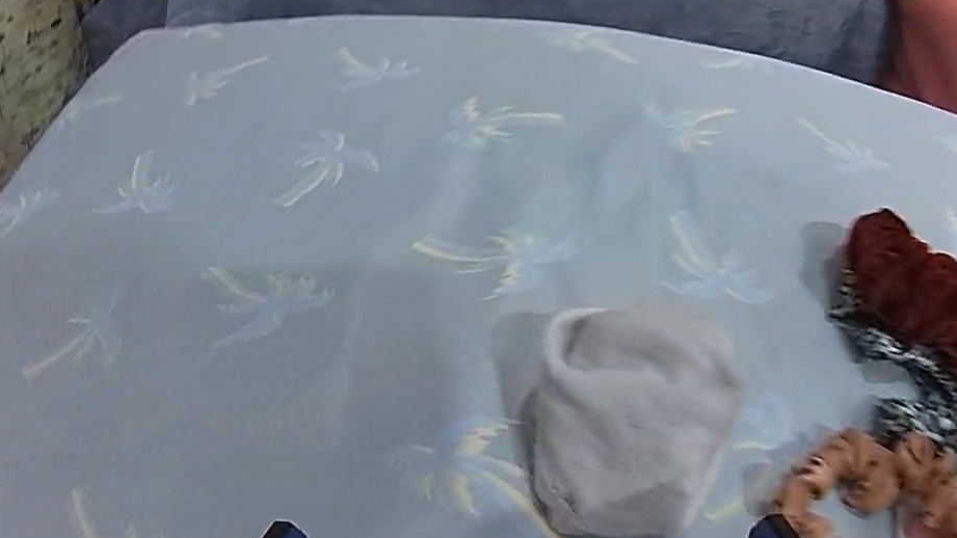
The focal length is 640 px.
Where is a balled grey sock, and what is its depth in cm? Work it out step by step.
Pixel: (626, 422)
Edges: (532, 422), (733, 422)
Span in pixels = 733 - 532 = 201 px
Actual span ≈ 5.0 cm
Distance = focal length · actual span / span in pixels = 640 · 5.0 / 201 = 15.9 cm
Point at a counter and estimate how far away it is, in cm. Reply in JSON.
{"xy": [204, 318], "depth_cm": 21.0}
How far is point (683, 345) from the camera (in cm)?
14.2
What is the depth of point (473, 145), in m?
0.270
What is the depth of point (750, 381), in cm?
21.2
